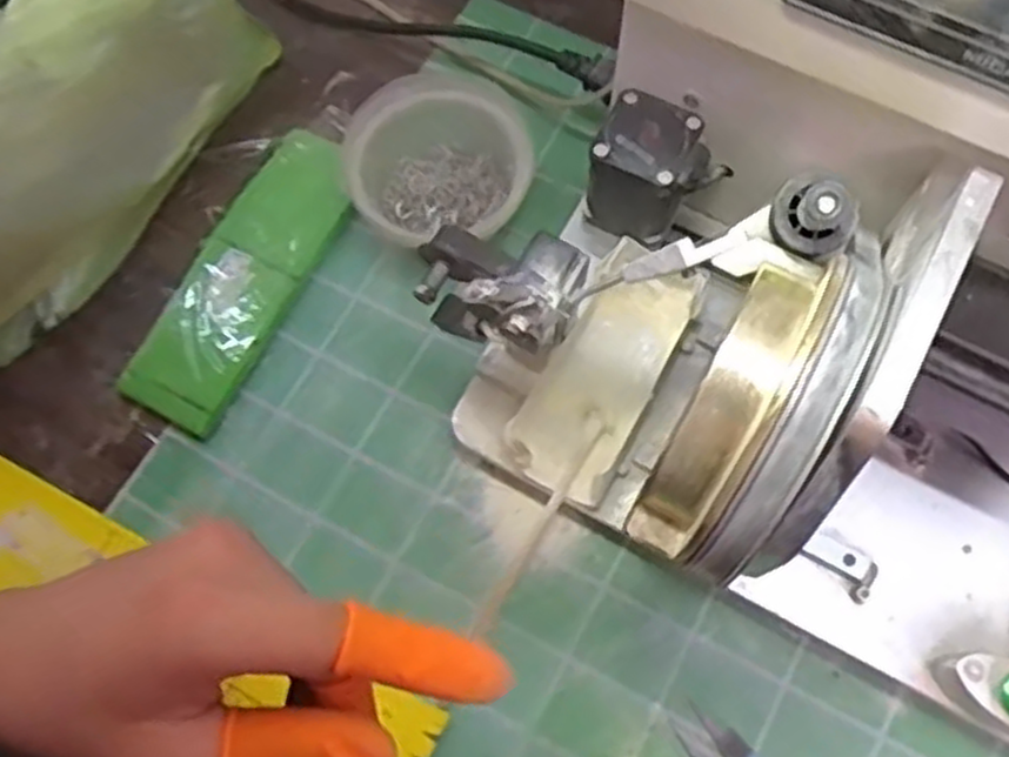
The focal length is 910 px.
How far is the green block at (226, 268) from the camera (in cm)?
50.3
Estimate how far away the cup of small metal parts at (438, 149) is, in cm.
50.5
